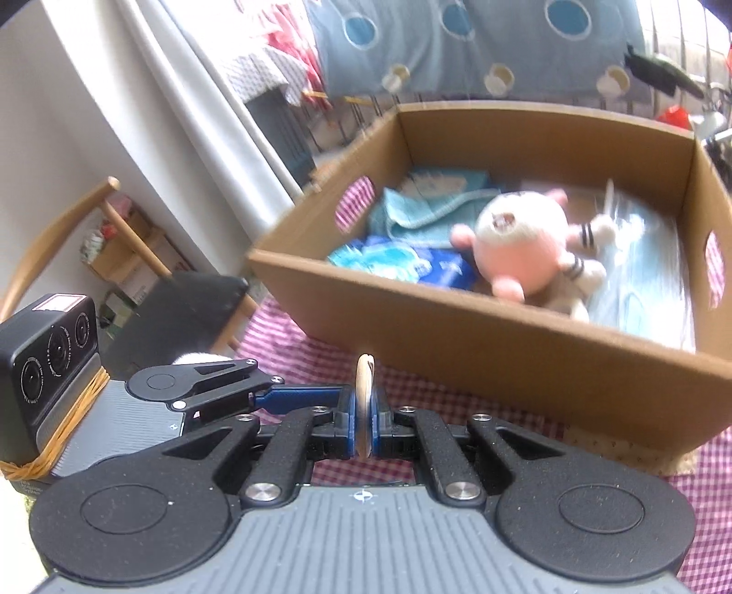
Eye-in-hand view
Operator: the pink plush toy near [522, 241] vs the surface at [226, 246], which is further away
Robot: surface at [226, 246]
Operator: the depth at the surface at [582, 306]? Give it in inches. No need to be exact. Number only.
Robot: 9
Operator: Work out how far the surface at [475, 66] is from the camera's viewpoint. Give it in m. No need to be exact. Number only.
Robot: 1.26
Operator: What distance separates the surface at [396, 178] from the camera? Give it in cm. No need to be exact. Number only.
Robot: 41
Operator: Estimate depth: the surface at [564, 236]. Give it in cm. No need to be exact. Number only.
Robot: 24
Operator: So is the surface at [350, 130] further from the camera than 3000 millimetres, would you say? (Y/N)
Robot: N
